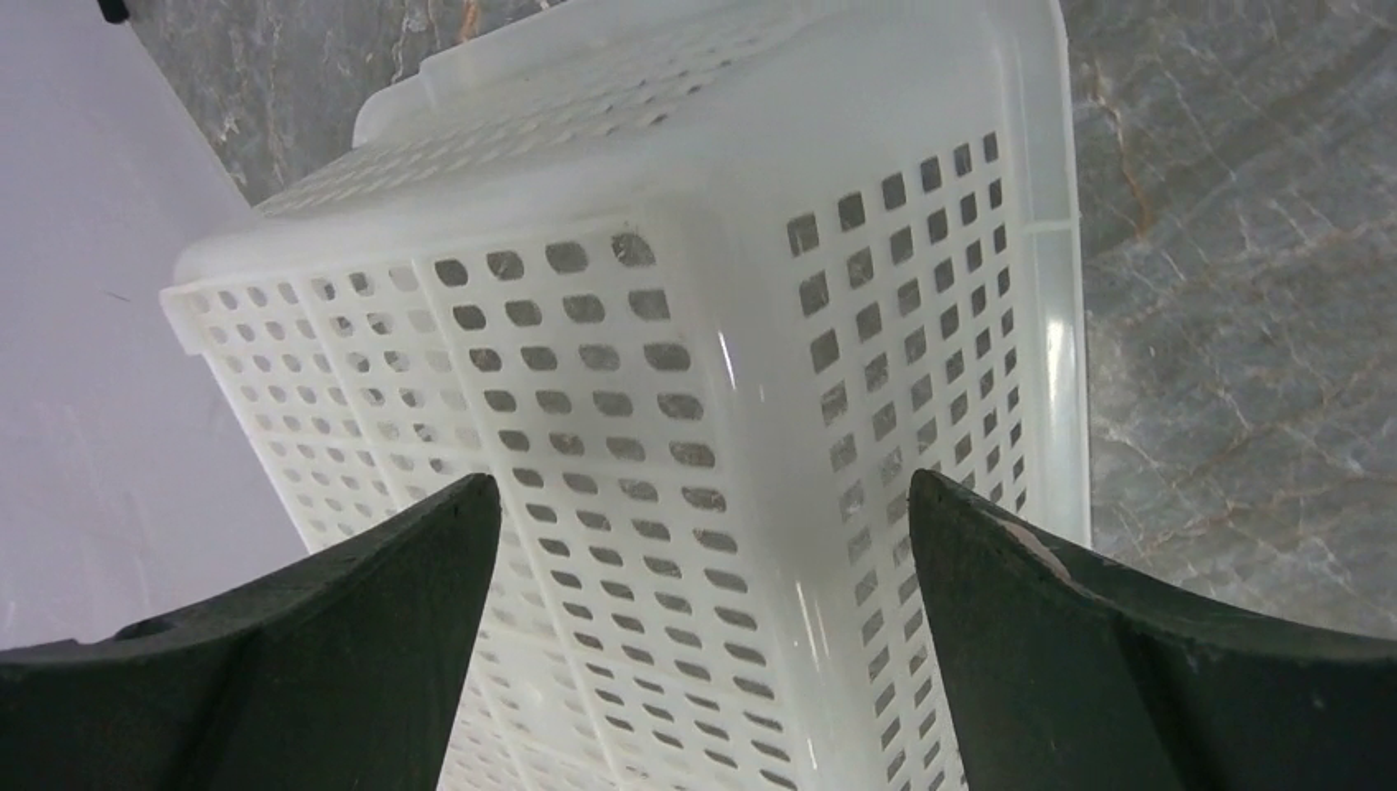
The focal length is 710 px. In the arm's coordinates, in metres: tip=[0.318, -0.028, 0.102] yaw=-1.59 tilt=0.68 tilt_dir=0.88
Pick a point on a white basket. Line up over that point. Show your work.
White basket: pixel (666, 280)
Where the gripper would land: (700, 487)
Gap right in the image ≈ 0.007 m (measured parallel to the ground, though from here the point appears left of the landing spot)
Gap up in the image ≈ 0.052 m
Image right, in the arm's axes = (cos(yaw), sin(yaw)) = (cos(-1.59), sin(-1.59)) = (-0.019, -1.000)
Image up, in the arm's axes = (-sin(yaw), cos(yaw)) = (1.000, -0.019)
Move = gap right · image right + gap up · image up = 0.007 · (-0.019, -1.000) + 0.052 · (1.000, -0.019) = (0.052, -0.008) m
Goal = tip + move = (0.318, -0.028) + (0.052, -0.008) = (0.370, -0.036) m
Distance to move = √(0.052² + (-0.008)²) = 0.053 m
Already lined up (within 0.02 m)? 0.053 ≥ 0.02, so no
